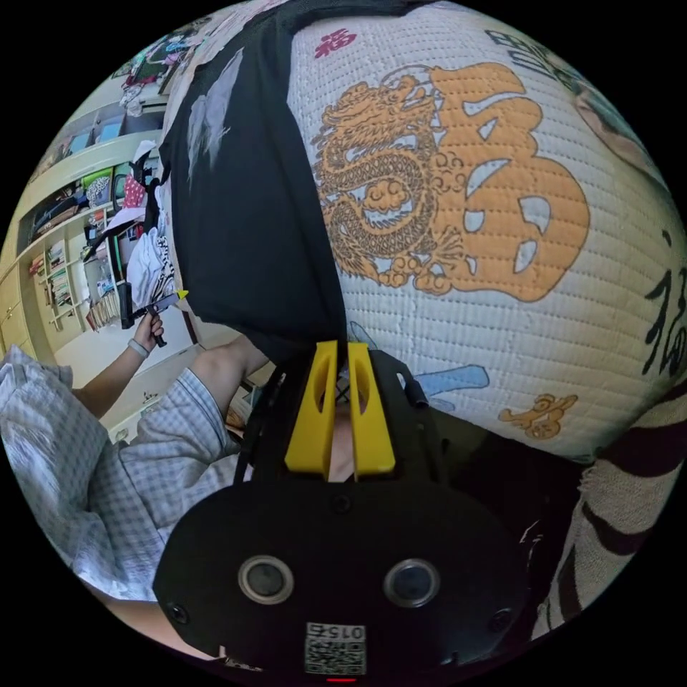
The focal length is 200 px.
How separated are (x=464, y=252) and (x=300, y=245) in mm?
125

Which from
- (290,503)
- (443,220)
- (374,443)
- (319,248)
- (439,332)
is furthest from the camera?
(319,248)

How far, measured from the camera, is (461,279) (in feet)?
0.326

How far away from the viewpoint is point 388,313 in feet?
0.452

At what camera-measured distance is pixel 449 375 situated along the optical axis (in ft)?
0.416

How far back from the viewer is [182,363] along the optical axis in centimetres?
208.6

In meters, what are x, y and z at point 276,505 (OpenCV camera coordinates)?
(-0.017, 0.042, 0.042)

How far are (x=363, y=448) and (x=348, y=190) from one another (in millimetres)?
150

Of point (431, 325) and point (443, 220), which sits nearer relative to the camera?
point (443, 220)

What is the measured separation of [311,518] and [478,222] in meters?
0.143

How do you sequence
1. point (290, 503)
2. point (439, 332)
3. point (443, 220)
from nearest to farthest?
1. point (290, 503)
2. point (443, 220)
3. point (439, 332)

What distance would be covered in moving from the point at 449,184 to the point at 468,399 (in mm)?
138

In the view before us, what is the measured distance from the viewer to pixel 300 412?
76 mm

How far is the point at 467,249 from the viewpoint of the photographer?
9.0cm

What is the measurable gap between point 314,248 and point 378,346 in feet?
0.307

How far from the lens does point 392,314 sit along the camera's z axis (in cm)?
13.6

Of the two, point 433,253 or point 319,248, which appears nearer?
point 433,253

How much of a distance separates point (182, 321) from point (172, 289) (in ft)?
7.951

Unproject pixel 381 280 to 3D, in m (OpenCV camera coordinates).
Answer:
(0.027, -0.046, 0.131)

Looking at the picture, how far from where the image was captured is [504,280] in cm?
8.5

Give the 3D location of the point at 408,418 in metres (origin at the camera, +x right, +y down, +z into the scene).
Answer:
(0.026, 0.027, 0.073)

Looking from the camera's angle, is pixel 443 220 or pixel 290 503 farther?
pixel 443 220

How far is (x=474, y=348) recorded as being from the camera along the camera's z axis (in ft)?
0.358
